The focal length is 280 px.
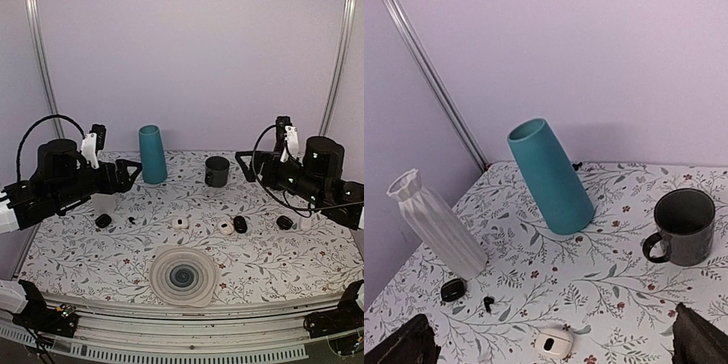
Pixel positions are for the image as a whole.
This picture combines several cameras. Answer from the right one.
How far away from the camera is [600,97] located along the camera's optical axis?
1.842ft

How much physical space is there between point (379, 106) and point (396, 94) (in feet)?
0.201

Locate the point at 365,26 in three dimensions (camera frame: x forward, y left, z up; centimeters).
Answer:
(59.3, 50.0, 42.9)

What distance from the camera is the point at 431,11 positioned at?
0.612m

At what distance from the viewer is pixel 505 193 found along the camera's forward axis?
2.447 ft

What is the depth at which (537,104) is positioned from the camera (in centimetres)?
66.5

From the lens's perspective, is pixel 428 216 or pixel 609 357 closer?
pixel 609 357

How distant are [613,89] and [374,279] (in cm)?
78.3

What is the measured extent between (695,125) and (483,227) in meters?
0.518

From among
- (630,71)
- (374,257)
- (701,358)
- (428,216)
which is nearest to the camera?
(701,358)

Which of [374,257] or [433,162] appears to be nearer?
[374,257]

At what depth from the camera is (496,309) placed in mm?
461

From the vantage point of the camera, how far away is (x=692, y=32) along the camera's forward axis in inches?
14.73

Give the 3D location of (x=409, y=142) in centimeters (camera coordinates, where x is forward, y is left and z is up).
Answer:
(75.0, 39.4, 11.5)

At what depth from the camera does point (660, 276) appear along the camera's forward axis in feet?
1.282

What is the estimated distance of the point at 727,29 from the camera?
337 mm

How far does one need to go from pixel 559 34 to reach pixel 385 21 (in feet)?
1.748
